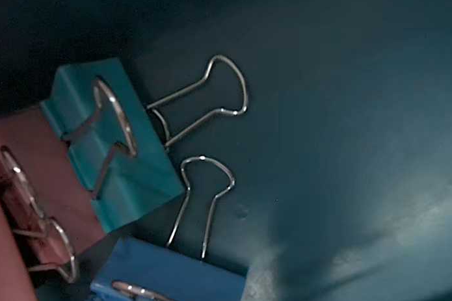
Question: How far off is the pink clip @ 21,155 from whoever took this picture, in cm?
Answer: Roughly 15 cm

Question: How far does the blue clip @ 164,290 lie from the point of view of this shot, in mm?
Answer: Roughly 153 mm

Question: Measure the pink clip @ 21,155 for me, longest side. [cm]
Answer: Roughly 5 cm

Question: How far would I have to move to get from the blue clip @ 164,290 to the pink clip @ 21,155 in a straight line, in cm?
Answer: Roughly 6 cm

